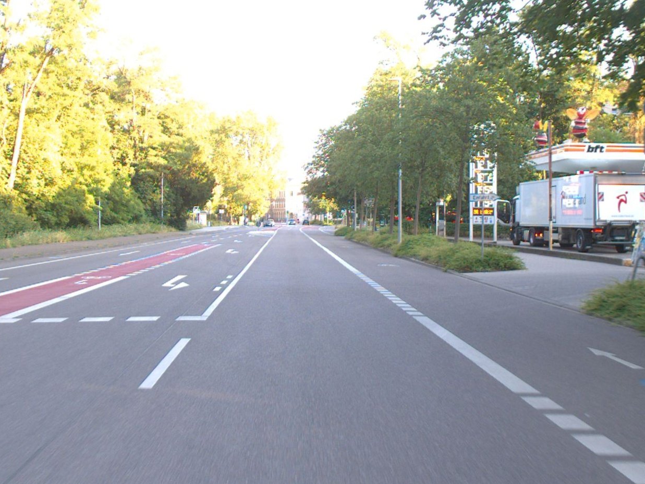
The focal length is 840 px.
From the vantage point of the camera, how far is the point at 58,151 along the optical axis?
57.5 meters

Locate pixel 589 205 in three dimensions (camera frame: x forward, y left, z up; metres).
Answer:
(41.29, -13.07, 1.72)

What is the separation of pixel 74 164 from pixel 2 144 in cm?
1307

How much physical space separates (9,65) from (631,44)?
41.3m

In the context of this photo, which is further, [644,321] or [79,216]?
[79,216]

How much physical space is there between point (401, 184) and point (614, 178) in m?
10.6

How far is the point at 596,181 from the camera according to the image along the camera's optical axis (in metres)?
40.6

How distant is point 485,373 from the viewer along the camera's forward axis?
871 centimetres

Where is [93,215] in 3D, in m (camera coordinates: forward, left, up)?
(63.56, 17.38, 1.89)

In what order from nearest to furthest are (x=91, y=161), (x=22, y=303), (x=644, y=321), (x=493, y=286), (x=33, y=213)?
(x=644, y=321) < (x=22, y=303) < (x=493, y=286) < (x=33, y=213) < (x=91, y=161)

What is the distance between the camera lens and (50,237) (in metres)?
51.4

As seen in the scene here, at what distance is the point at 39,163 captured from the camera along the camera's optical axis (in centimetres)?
5827

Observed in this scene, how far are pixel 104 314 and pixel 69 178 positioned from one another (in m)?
47.2

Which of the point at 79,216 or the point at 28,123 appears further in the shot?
the point at 79,216

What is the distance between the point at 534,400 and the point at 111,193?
66764mm

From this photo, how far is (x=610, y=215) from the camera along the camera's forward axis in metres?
39.7

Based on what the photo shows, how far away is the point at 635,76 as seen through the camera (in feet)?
39.0

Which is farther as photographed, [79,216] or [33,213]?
[79,216]

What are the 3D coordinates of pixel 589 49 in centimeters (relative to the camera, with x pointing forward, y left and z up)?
(1367, -435, 298)

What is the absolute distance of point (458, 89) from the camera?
29.2 meters

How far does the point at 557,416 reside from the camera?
6.80 m

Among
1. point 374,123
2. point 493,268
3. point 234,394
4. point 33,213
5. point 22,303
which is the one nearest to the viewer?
point 234,394

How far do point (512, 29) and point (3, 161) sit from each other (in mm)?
45032
